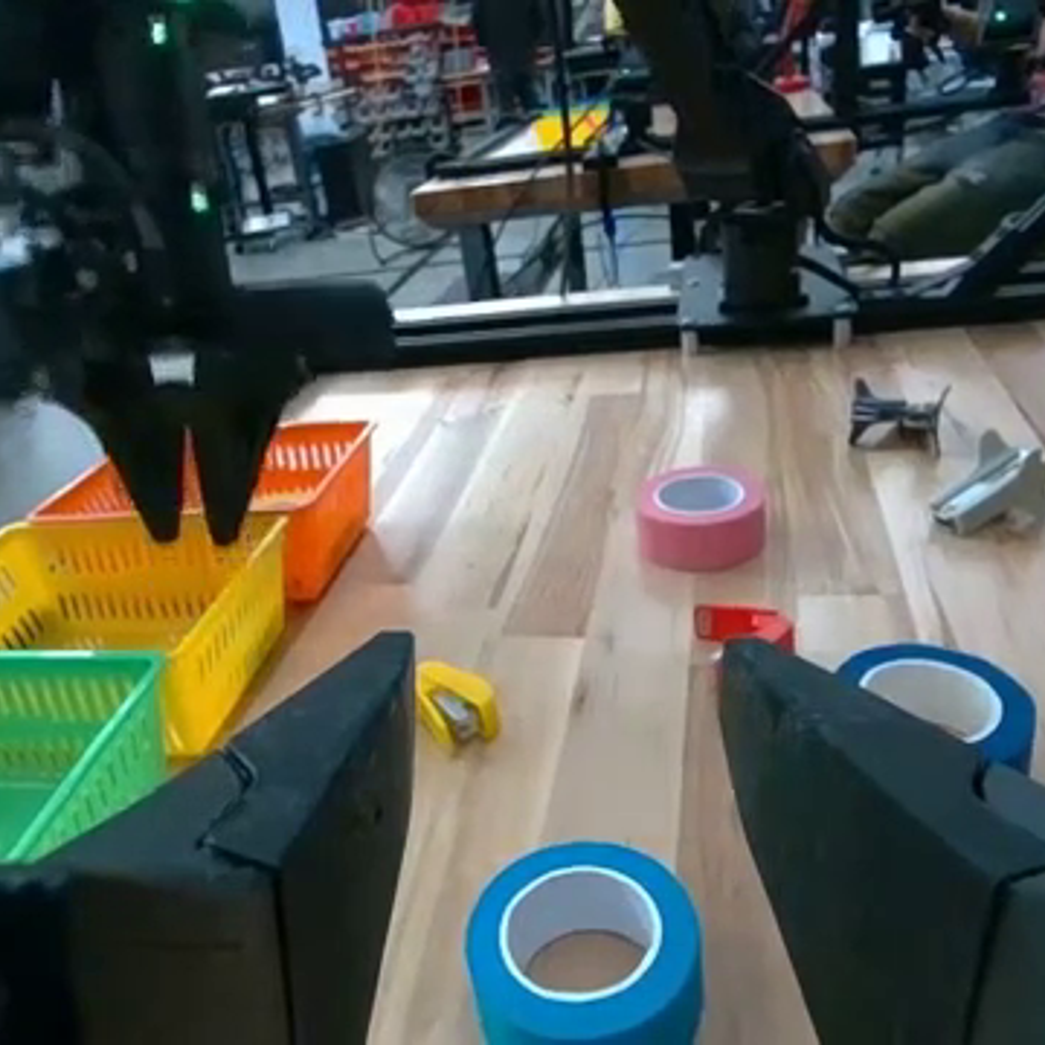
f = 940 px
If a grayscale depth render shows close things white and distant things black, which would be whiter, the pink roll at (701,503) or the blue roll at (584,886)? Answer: The blue roll
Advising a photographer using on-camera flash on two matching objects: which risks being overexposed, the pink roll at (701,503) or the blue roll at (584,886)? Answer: The blue roll
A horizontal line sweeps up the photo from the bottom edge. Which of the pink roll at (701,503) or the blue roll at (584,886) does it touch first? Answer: The blue roll
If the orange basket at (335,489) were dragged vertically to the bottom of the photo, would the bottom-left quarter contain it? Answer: Yes
